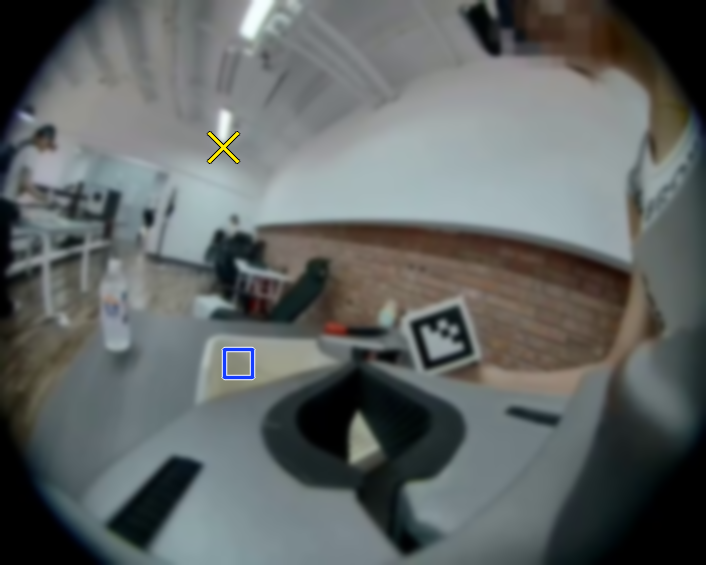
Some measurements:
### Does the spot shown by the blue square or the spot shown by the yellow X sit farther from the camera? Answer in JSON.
{"estimate": "spot shown by the yellow X"}

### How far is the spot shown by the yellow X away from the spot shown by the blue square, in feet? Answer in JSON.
{"estimate_ft": 17.5}

